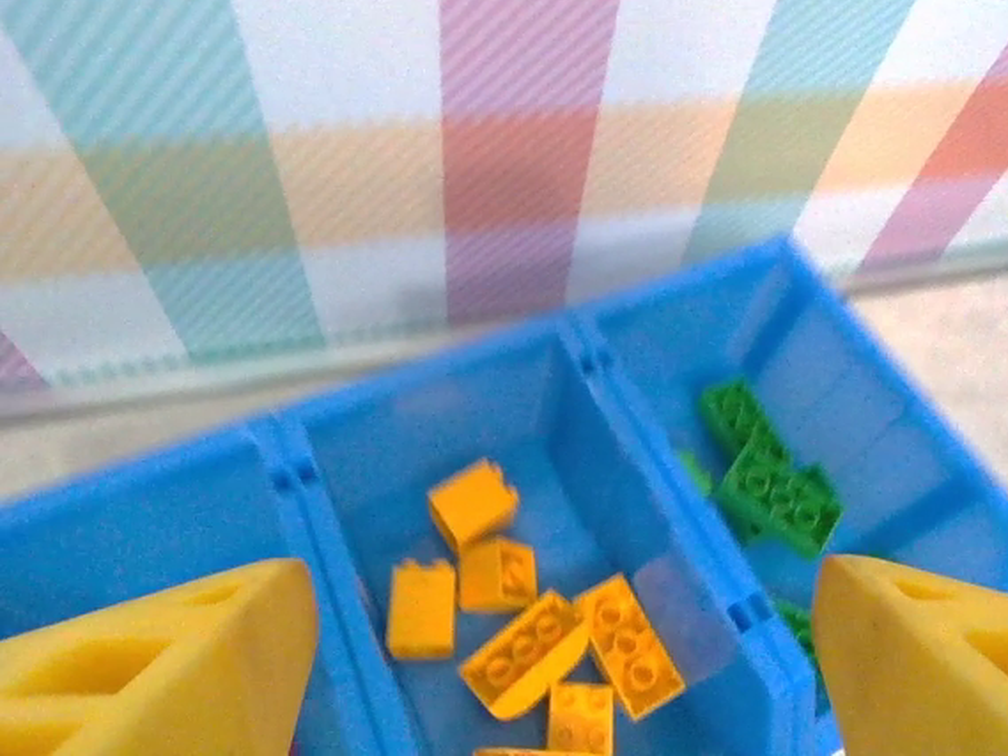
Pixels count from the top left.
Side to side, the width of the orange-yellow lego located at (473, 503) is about 4.5 centimeters.
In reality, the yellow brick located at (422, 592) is 3.3 centimeters wide.
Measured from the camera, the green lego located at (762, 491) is 39.5 centimeters away.
